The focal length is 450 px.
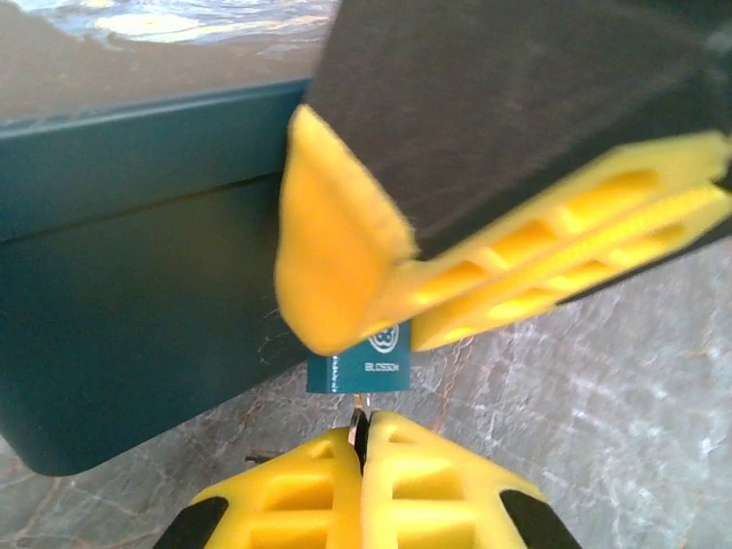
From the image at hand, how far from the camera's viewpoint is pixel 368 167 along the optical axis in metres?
0.060

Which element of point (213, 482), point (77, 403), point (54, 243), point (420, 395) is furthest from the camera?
point (420, 395)

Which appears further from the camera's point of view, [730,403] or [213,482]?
[730,403]

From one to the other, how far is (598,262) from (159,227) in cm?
7.6

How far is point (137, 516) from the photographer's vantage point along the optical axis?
13.1 cm

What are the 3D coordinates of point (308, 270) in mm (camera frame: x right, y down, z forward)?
(-9, -1, 75)

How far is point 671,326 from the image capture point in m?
0.188

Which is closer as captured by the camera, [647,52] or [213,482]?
[647,52]

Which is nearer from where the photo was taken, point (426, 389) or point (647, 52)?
point (647, 52)

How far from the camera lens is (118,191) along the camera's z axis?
0.222 ft

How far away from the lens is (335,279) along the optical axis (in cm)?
6.9

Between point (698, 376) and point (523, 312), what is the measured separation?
13.6cm

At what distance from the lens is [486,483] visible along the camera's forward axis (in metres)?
0.066

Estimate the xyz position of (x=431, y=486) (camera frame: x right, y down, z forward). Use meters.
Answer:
(0.011, 0.034, 0.072)

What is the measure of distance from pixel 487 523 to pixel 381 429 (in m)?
0.029

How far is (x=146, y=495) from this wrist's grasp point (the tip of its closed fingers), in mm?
84

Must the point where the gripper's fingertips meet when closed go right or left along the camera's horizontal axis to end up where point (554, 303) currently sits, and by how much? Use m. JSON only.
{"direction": "right", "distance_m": 0.037}

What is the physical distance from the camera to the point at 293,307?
81 millimetres

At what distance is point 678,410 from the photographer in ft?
0.543

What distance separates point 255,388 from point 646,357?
0.501 feet

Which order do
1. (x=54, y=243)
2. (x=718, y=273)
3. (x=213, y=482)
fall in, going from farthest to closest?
(x=718, y=273) > (x=213, y=482) > (x=54, y=243)

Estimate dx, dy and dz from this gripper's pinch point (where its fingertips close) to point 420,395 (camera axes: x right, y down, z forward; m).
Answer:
(0.020, 0.008, 0.067)

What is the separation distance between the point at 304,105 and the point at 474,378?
126 millimetres

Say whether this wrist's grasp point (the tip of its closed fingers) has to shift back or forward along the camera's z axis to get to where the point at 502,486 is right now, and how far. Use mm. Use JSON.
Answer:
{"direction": "back", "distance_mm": 28}

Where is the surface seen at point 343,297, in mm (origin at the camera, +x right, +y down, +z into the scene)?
(-3, 3, 69)

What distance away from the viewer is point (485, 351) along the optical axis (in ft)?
0.571
